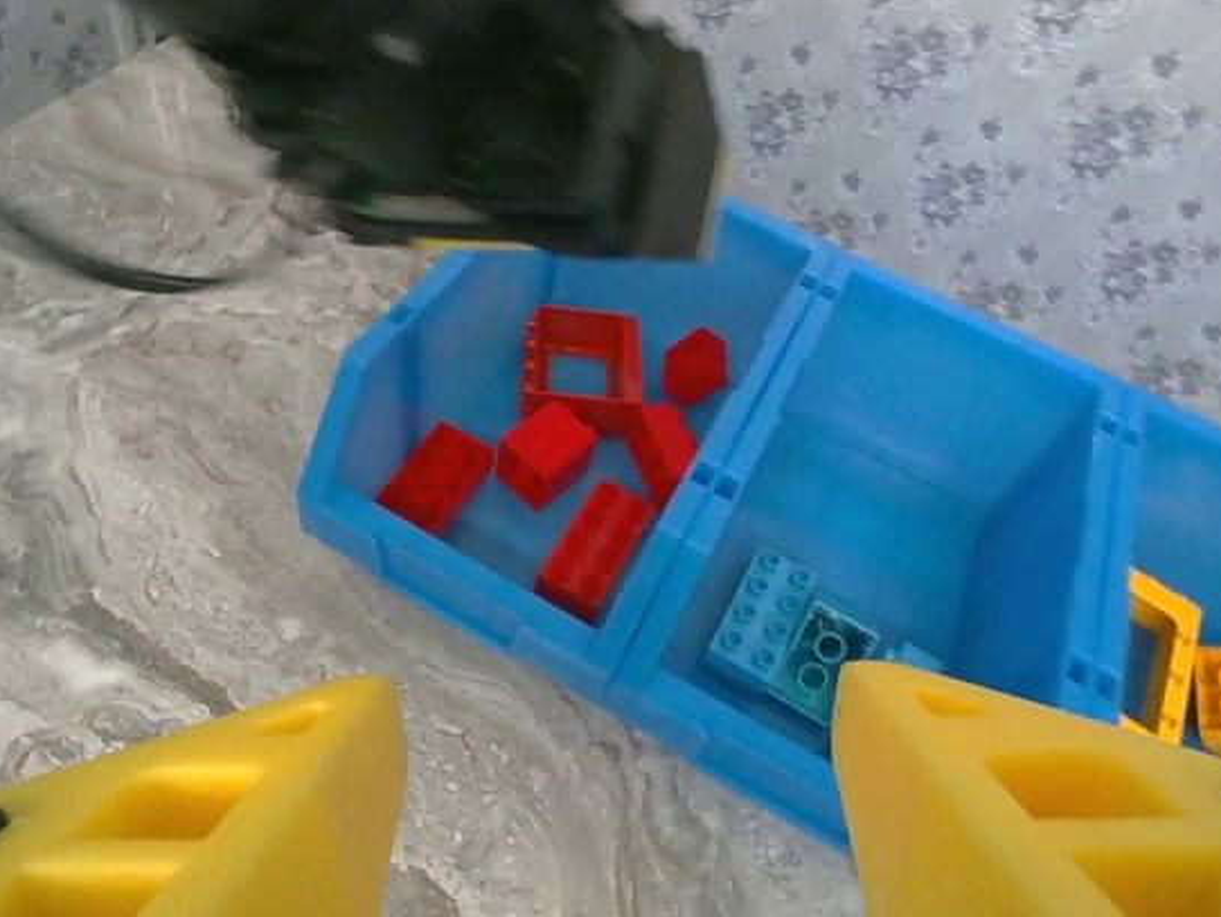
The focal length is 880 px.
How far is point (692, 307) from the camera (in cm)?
49.2
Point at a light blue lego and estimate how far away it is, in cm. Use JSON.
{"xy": [764, 618], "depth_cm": 40.4}
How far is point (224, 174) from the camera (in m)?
0.57
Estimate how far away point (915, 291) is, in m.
0.44
